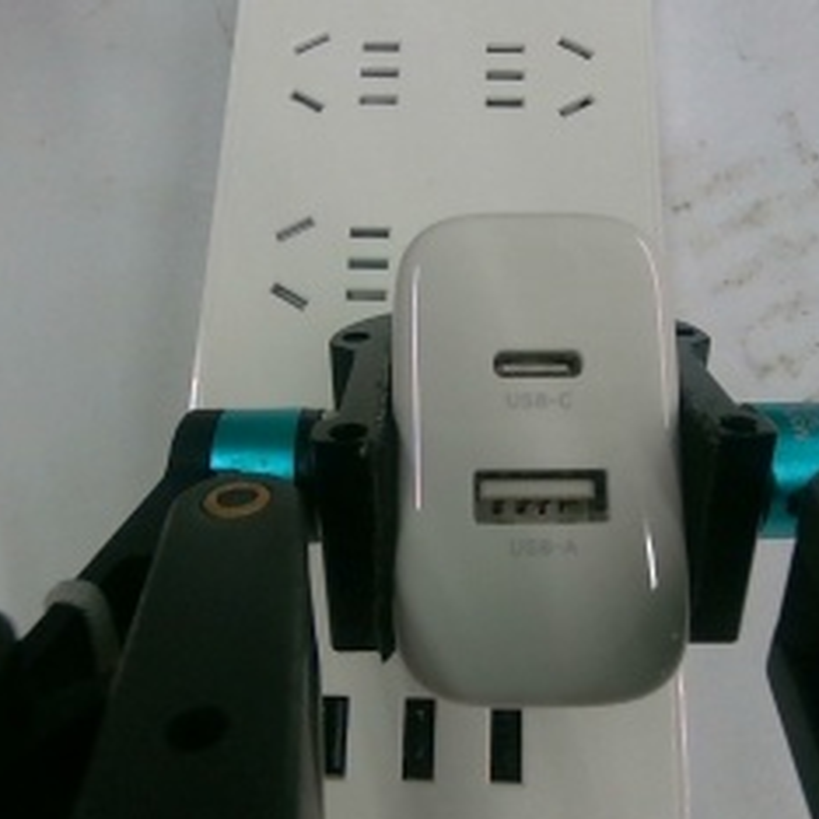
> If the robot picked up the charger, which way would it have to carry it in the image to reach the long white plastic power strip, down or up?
Up.
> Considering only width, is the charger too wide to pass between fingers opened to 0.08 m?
No.
